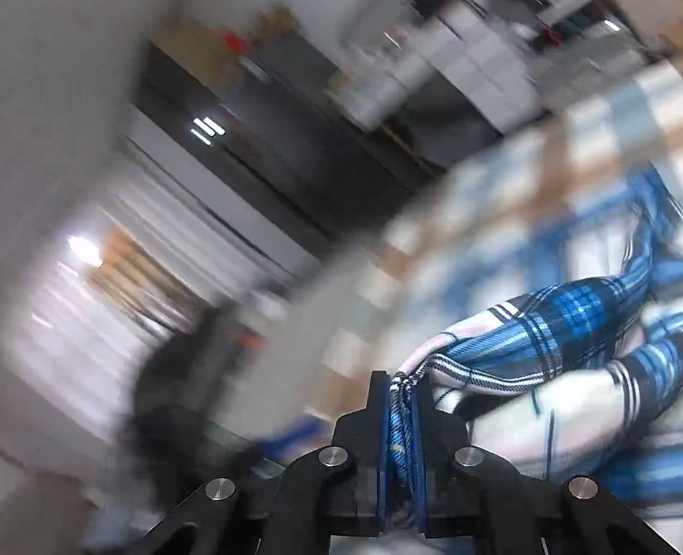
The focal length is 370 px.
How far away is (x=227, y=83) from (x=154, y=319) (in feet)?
6.18

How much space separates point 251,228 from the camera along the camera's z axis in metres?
3.09

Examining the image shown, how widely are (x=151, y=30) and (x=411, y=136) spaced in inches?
85.44

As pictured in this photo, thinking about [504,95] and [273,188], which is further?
[273,188]

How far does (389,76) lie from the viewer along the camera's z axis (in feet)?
5.53

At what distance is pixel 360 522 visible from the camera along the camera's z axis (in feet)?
0.23

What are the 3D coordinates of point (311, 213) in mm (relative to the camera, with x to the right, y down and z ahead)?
(-227, -476, 2741)

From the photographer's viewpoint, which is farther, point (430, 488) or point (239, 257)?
point (239, 257)

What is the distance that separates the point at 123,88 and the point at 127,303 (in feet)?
5.71

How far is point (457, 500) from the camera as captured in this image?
0.225 feet

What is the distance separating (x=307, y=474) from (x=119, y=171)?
355.0 centimetres

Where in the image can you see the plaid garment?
(570, 335)

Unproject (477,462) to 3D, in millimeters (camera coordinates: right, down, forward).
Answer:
(30, 43, 74)

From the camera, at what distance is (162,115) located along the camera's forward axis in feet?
8.34

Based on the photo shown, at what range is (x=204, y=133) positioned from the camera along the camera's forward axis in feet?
8.33

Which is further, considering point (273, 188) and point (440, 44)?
point (273, 188)

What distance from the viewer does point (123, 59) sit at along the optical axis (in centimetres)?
206.2

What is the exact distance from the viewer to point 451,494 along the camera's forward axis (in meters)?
0.07
